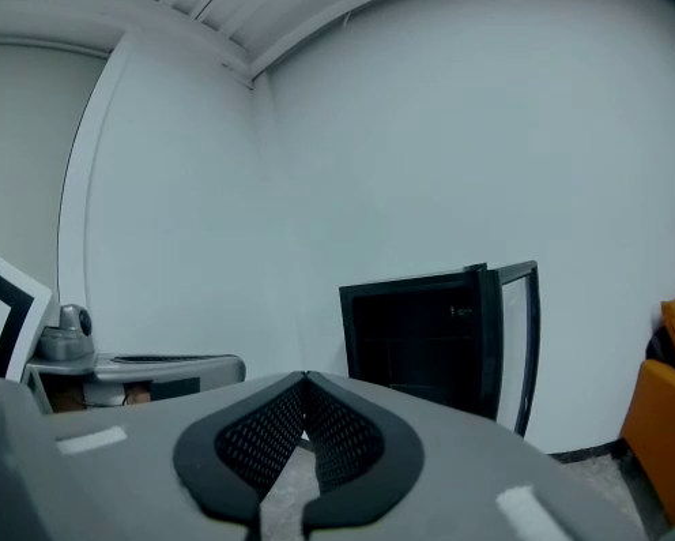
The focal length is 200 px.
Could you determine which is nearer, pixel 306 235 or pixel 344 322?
pixel 344 322

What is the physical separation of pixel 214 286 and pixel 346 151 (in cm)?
94.8

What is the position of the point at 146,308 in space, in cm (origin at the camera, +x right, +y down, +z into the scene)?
(-72.8, 14.2, 58.4)

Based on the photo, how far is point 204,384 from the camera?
0.10 m

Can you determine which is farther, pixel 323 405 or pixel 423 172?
pixel 423 172

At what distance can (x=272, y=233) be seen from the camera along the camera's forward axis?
119.1cm

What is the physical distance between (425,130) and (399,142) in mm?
133

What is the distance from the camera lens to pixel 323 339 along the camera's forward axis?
1089 mm

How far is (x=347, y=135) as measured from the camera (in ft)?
3.27

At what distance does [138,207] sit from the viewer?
59.4cm

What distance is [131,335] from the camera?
20.28 inches

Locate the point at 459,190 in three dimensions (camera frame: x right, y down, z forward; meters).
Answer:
(0.512, -0.334, 0.783)

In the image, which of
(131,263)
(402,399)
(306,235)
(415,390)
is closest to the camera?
(402,399)

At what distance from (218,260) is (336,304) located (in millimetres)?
635

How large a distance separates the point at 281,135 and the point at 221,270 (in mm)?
954

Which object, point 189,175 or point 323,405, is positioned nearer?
point 323,405

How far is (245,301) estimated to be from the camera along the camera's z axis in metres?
0.99

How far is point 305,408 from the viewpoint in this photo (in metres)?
0.10

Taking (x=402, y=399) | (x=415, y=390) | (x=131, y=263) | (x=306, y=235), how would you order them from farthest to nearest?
(x=306, y=235)
(x=415, y=390)
(x=131, y=263)
(x=402, y=399)

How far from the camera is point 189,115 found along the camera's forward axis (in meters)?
0.81

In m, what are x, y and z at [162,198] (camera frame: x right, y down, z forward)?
(-0.754, -0.329, 0.689)

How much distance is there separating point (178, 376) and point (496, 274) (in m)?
0.52

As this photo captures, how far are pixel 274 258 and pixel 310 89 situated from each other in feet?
3.71
